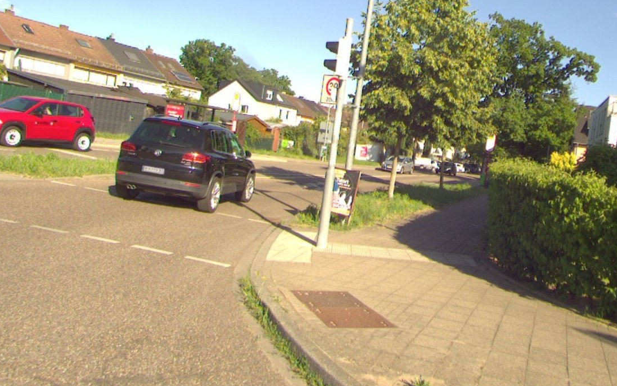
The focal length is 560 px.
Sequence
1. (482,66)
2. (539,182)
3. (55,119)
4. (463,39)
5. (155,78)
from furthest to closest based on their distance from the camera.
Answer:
(155,78)
(55,119)
(482,66)
(463,39)
(539,182)

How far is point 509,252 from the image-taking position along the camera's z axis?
7.47 meters

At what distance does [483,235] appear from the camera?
1172 cm

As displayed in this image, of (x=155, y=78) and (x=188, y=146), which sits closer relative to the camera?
(x=188, y=146)

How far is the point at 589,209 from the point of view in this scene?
20.1 ft

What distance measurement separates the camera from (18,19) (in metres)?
51.8

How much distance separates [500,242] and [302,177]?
1801 centimetres

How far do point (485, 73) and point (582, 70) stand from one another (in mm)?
35890

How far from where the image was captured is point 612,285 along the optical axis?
19.3ft

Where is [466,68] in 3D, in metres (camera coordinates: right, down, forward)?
(4.51, -3.39, 15.23)

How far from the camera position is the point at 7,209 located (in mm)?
8558

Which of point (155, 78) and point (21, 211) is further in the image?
point (155, 78)

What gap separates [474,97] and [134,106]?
2005 centimetres

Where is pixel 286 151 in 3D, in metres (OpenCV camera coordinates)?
(-1.66, -3.26, 44.96)

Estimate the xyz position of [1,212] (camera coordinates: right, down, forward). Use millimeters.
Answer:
(-4132, 231, 8265)

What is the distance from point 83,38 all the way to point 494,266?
184ft

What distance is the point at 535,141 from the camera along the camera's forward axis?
4925cm

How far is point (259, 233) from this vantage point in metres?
9.63

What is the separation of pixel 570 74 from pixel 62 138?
4319 cm

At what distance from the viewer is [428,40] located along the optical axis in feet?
52.9

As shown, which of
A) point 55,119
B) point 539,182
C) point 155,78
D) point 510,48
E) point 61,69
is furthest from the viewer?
point 155,78

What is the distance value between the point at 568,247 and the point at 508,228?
4.46ft

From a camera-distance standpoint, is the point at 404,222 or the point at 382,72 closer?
the point at 404,222
